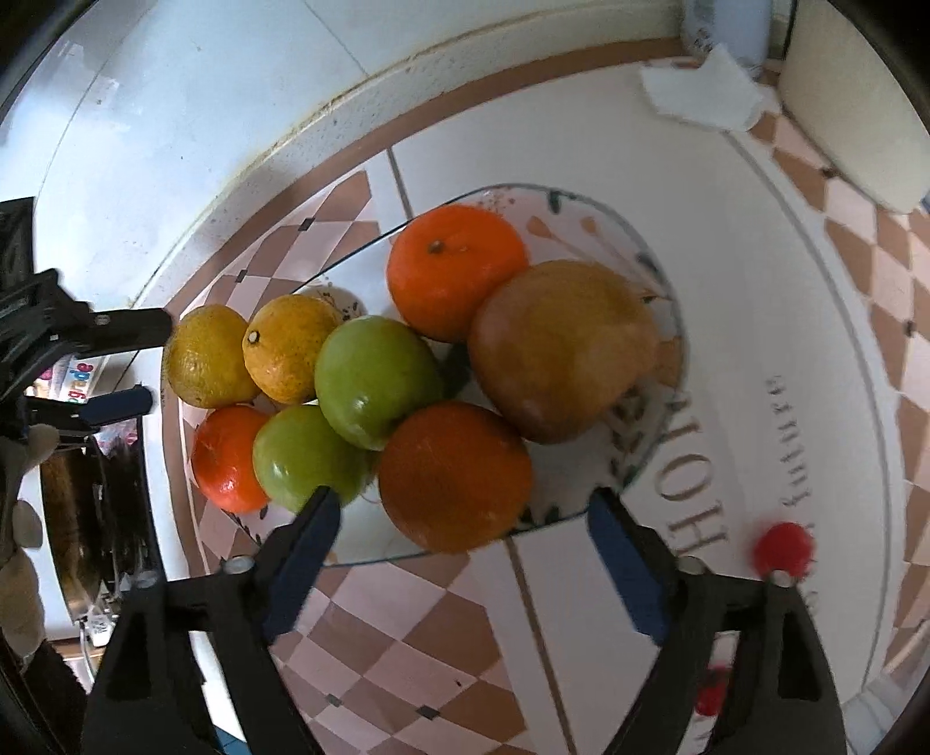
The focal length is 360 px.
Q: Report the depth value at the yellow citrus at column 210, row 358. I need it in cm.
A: About 15.4 centimeters.
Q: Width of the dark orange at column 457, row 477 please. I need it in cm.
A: About 5.1 centimeters.
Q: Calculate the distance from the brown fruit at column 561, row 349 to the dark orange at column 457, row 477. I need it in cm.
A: About 4.7 centimeters.
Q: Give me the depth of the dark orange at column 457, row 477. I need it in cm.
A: About 10.3 centimeters.
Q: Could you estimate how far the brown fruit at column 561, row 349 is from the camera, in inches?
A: About 3.8 inches.
